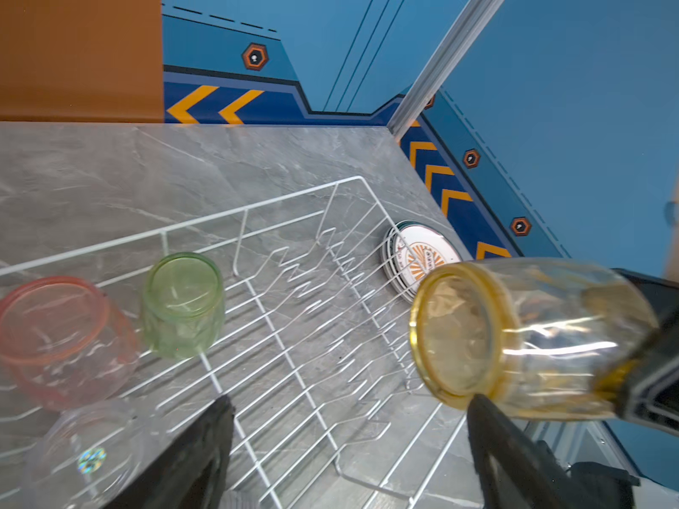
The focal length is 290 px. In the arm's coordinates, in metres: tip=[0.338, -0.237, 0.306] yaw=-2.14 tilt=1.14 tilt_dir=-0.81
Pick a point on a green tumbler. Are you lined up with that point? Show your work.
Green tumbler: pixel (182, 295)
Where the gripper would land if it went straight down: (220, 449)
Gap right in the picture ≈ -0.072 m
Gap up in the picture ≈ 0.102 m
Picture right, in the arm's axes = (cos(yaw), sin(yaw)) = (cos(-2.14), sin(-2.14)) = (-0.539, -0.842)
Picture up, in the arm's axes = (-sin(yaw), cos(yaw)) = (0.842, -0.539)
Move = gap right × picture right + gap up × picture up = -0.072 × (-0.539, -0.842) + 0.102 × (0.842, -0.539) = (0.125, 0.006) m
Goal = tip + move = (0.338, -0.237) + (0.125, 0.006) = (0.463, -0.231) m
Length of the move = √(0.125² + 0.006²) = 0.125 m
Lined up (within 0.02 m)? 0.125 ≥ 0.02, so no
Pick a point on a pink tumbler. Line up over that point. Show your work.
Pink tumbler: pixel (63, 340)
Where the gripper would land if it went straight down: (220, 449)
Gap right in the picture ≈ -0.134 m
Gap up in the picture ≈ 0.056 m
Picture right, in the arm's axes = (cos(yaw), sin(yaw)) = (cos(-2.14), sin(-2.14)) = (-0.539, -0.842)
Picture up, in the arm's axes = (-sin(yaw), cos(yaw)) = (0.842, -0.539)
Move = gap right × picture right + gap up × picture up = -0.134 × (-0.539, -0.842) + 0.056 × (0.842, -0.539) = (0.119, 0.083) m
Goal = tip + move = (0.338, -0.237) + (0.119, 0.083) = (0.457, -0.154) m
Length of the move = √(0.119² + 0.083²) = 0.145 m
Already lined up (within 0.02 m)? 0.145 ≥ 0.02, so no
